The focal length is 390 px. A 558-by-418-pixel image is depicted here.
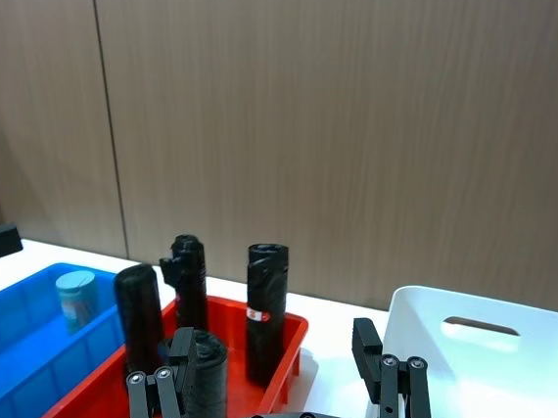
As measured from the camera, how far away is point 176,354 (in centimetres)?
14.2

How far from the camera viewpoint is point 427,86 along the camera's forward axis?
49.2 centimetres

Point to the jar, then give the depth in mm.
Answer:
(79,297), 495 mm

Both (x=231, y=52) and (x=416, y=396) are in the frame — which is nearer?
(x=416, y=396)

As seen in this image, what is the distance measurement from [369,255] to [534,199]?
223 mm

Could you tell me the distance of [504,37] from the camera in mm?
450

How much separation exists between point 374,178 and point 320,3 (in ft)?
0.79

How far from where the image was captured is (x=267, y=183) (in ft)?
1.98

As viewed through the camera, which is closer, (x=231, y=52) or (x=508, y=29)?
(x=508, y=29)

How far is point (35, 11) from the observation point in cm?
63.4

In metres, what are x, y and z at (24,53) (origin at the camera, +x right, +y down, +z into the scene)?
(-0.452, -0.277, 0.667)

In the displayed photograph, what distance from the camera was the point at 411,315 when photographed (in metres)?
0.45

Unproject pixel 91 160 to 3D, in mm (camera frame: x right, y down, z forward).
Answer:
(-347, -91, 699)

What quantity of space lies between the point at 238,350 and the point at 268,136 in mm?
307

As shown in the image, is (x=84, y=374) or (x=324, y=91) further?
(x=324, y=91)

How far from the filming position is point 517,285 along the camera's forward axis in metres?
0.53

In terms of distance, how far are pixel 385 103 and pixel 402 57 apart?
2.31 inches

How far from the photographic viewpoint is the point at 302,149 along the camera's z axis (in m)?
0.57
